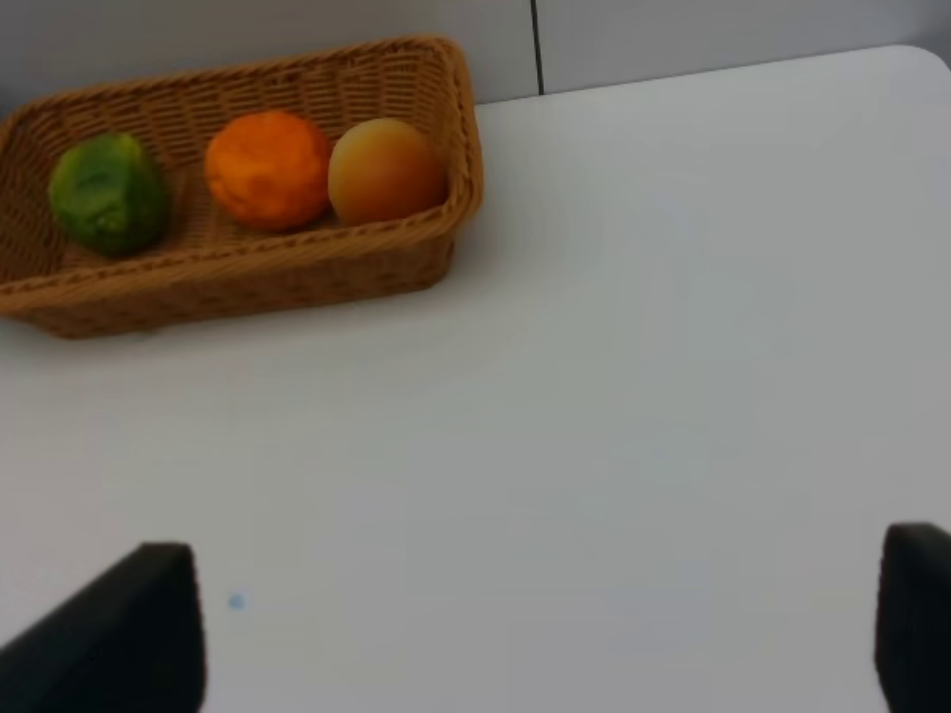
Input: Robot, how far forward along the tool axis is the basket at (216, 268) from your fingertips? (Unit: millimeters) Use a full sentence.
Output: The axial distance from the jaws to the basket at (216, 268) is 367 mm.
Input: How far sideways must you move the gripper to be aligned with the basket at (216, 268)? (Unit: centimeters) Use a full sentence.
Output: The left/right gap between the gripper fingers and the basket at (216, 268) measures 15.1 cm left.
